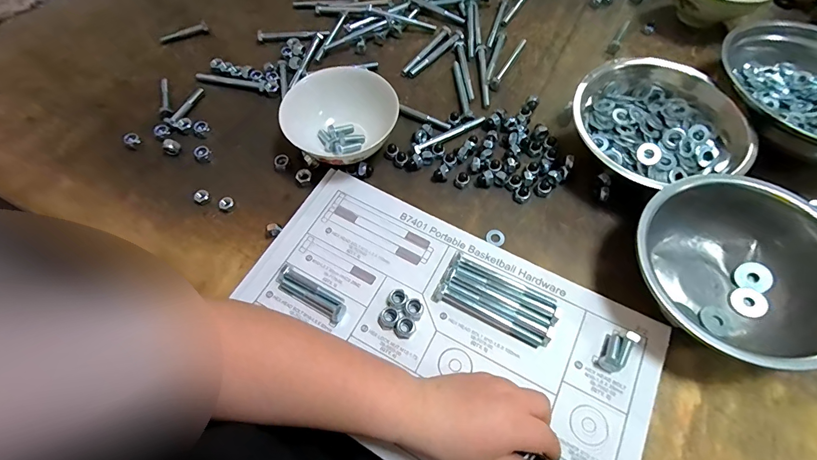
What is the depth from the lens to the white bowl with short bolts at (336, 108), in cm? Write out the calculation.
Opposite edges: (277, 113), (399, 113)
Real size across the line of sight ≈ 14.3 cm
Size in the image = 399 - 277 = 122 px
Focal length ≈ 380 px
Depth = focal length × real size / size in the image = 380 × 14.3 / 122 = 44.5 cm
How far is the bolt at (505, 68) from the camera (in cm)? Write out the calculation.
Opposite edges: (524, 38), (491, 90)
Real size across the line of sight ≈ 8.5 cm
Size in the image = √((524 - 491)² + (90 - 38)²) = 62 px
Depth = focal length × real size / size in the image = 380 × 8.5 / 62 = 52.1 cm
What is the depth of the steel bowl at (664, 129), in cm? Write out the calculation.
Opposite edges: (575, 127), (752, 127)
Real size across the line of sight ≈ 20.5 cm
Size in the image = 752 - 575 = 177 px
Depth = focal length × real size / size in the image = 380 × 20.5 / 177 = 44.0 cm
